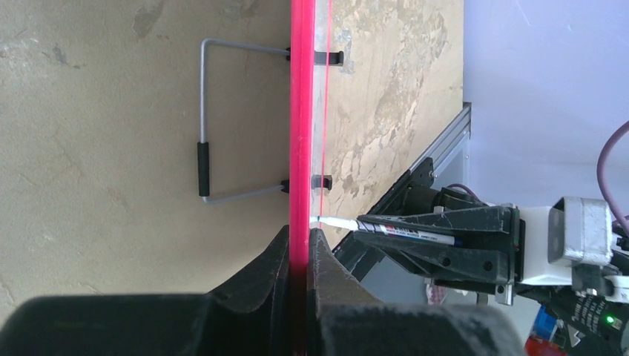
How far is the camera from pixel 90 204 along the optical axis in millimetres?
247

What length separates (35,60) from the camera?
20.4 centimetres

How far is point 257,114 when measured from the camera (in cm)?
33.5

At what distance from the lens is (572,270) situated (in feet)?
0.694

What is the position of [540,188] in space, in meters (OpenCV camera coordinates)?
(0.522, 0.019, 0.746)

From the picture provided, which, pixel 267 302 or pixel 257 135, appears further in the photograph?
pixel 257 135

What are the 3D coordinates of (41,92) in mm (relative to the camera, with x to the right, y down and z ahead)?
(-185, -59, 210)

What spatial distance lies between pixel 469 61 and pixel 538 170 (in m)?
0.299

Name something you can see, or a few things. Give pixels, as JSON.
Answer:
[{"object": "grey wire stand", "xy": [203, 169]}]

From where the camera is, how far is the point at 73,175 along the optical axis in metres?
0.234

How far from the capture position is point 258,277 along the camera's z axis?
8.6cm

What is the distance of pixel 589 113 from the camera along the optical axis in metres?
0.592

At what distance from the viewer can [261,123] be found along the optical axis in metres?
0.343

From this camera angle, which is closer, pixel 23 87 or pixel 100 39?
pixel 23 87

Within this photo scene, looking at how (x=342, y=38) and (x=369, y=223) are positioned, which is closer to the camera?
(x=369, y=223)

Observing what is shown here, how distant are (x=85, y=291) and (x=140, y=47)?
0.203 metres

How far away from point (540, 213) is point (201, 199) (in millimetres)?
294

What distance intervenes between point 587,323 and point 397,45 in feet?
1.341
